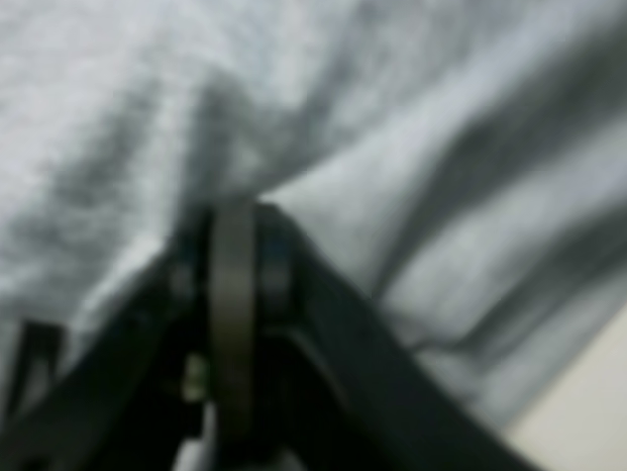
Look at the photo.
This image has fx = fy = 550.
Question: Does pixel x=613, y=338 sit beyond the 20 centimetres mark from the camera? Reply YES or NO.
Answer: NO.

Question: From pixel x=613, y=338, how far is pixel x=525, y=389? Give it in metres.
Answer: 0.024 metres.

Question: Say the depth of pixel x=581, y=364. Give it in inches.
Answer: 5.2 inches.

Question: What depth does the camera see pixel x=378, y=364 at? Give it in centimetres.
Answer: 7.5 centimetres.

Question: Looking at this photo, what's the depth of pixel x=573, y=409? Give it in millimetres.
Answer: 133 millimetres.

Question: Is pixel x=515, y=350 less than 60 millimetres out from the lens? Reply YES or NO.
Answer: NO.

